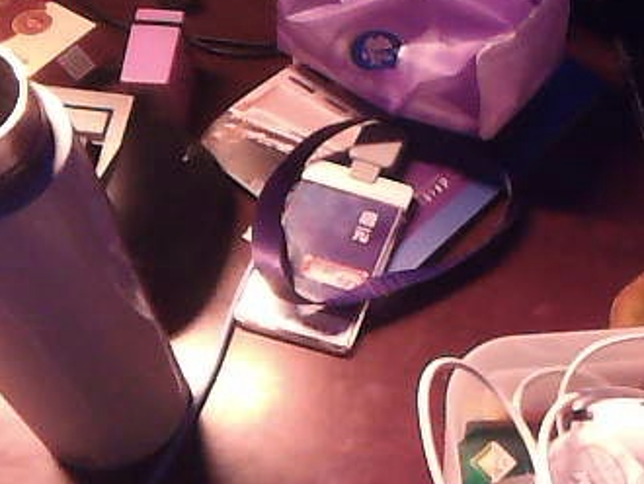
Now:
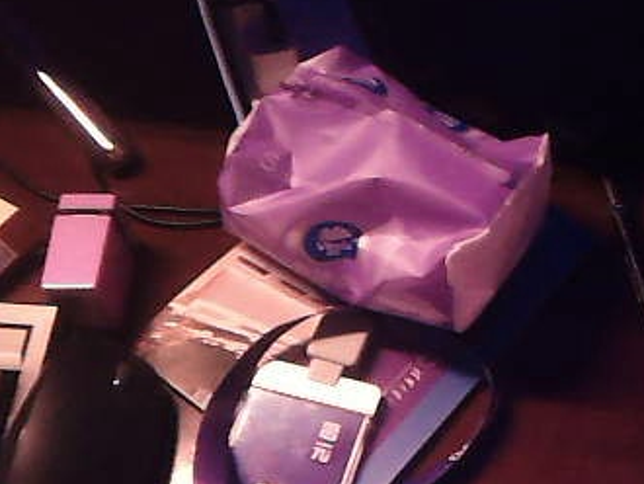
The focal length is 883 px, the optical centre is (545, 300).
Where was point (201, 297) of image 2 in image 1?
[257, 106]
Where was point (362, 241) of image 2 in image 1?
[401, 50]
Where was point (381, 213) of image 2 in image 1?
[419, 24]
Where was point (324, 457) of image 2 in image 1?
[364, 239]
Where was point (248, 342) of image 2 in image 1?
[297, 143]
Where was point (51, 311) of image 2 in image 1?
[129, 99]
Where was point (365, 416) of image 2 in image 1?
[399, 210]
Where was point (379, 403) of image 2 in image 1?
[411, 201]
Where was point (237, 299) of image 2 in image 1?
[287, 110]
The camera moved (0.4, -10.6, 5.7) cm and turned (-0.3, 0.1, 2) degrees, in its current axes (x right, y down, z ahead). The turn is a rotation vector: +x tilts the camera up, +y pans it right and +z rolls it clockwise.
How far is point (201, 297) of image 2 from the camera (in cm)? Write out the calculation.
In image 1: (257, 106)
Lens distortion: small
Without the rotation = (257, 106) rotated by (0.3, -0.1, -2) degrees = (248, 111)
Shift in y = 111 - 297 = -186 px
Pixels from centre = 111 - 300 = -189 px
Depth = (focal length * move down - pixels from centre * move ahead) / shift = (883 * (-10.6) - (-189) * 5.7) / (-186) = (-9359.8 - (-1077.3)) / (-186) = -8282.5 / (-186) = 44.5 cm
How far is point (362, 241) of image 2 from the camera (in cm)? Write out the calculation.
In image 1: (401, 50)
Lens distortion: small
Without the rotation = (401, 50) rotated by (0.3, -0.1, -2) degrees = (390, 50)
Shift in y = 50 - 241 = -191 px
Pixels from centre = 50 - 300 = -250 px
Depth = (focal length * move down - pixels from centre * move ahead) / shift = (883 * (-10.6) - (-250) * 5.7) / (-191) = (-9359.8 - (-1425)) / (-191) = -7934.8 / (-191) = 41.5 cm
